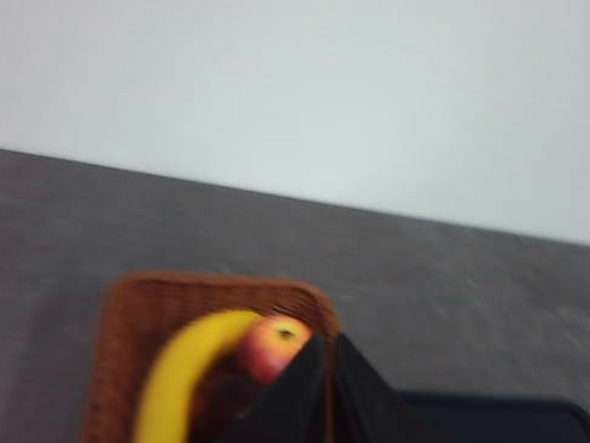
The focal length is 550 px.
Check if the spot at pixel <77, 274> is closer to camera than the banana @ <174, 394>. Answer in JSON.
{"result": false}
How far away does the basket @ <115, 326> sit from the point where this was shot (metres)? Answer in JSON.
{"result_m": 0.427}
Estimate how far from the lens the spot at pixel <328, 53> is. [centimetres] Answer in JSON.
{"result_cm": 69.9}
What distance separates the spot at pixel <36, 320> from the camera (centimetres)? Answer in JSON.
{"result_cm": 49.7}
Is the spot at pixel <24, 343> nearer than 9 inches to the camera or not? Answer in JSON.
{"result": false}
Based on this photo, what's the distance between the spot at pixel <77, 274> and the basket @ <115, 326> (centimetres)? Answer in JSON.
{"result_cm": 15.8}
